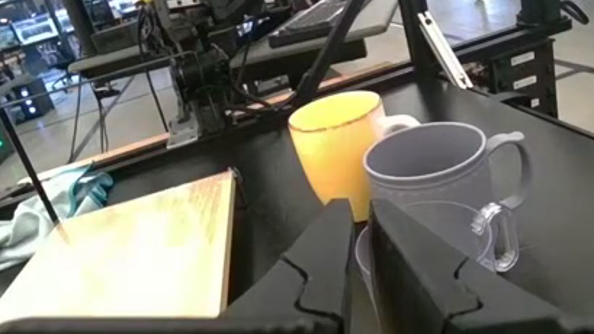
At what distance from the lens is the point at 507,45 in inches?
30.92

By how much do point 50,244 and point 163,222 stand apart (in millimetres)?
123

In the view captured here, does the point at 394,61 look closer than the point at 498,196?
No

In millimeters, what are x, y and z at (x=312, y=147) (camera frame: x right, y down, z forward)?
(14, -17, 399)

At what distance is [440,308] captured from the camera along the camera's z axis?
0.06 metres

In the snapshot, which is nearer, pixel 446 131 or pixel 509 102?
pixel 446 131

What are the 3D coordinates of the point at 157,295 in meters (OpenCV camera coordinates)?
(-0.102, 0.094, 0.355)

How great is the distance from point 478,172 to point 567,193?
13.8cm

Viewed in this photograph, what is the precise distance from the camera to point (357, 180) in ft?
1.32

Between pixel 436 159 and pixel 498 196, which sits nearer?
pixel 436 159

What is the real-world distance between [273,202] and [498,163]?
234 millimetres

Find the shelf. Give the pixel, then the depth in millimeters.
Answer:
(125, 254), 425 millimeters

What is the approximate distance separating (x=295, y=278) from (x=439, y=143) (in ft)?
1.00

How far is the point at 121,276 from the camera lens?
1.288ft

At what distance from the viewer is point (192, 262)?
38.7 centimetres

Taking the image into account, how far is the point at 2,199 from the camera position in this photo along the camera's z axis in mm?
745

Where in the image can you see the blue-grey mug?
(439, 172)

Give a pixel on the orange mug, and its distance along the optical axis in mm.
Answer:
[336,144], 390 mm

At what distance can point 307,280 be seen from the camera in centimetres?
6.8

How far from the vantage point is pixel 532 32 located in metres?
0.78
